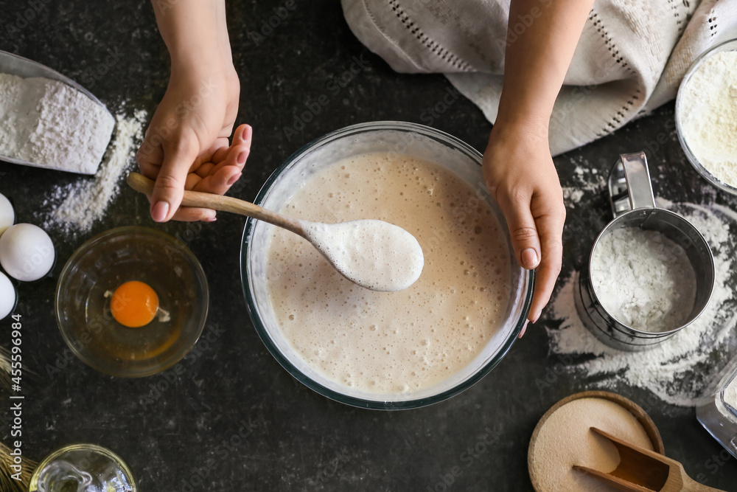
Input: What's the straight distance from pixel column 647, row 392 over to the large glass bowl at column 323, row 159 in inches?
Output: 14.0 inches.
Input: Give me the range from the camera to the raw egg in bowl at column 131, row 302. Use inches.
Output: 28.2 inches.
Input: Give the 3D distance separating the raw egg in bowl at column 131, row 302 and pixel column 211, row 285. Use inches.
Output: 2.9 inches.
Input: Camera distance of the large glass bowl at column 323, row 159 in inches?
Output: 26.5 inches.
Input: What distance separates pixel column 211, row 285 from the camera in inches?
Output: 28.3 inches.
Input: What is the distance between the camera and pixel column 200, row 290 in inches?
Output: 28.2 inches.
